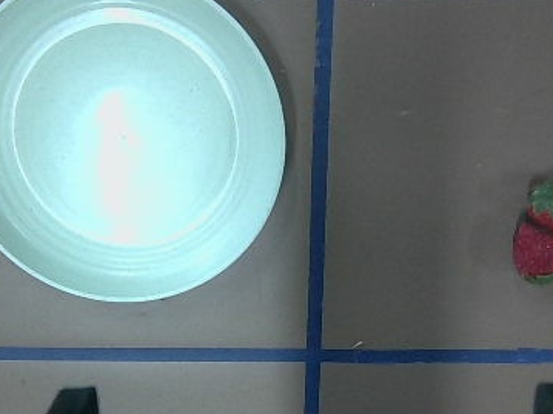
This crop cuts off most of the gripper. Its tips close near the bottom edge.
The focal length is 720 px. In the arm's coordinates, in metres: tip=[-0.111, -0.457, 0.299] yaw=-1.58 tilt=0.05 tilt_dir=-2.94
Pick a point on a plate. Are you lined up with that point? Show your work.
Plate: pixel (116, 128)
Spot straight below the gripper: (286, 164)
Offset right in the picture ≈ -0.103 m
Offset up in the picture ≈ 0.025 m
Picture right, in the arm's axes = (cos(yaw), sin(yaw)) = (cos(-1.58), sin(-1.58)) = (-0.009, -1.000)
Picture up, in the arm's axes = (-sin(yaw), cos(yaw)) = (1.000, -0.009)
Move = offset right × picture right + offset up × picture up = -0.103 × (-0.009, -1.000) + 0.025 × (1.000, -0.009) = (0.026, 0.103) m
Target = tip + move = (-0.111, -0.457) + (0.026, 0.103) = (-0.085, -0.354) m
Length of the move = √(0.026² + 0.103²) = 0.106 m
Lined up (within 0.02 m)? 0.106 ≥ 0.02, so no
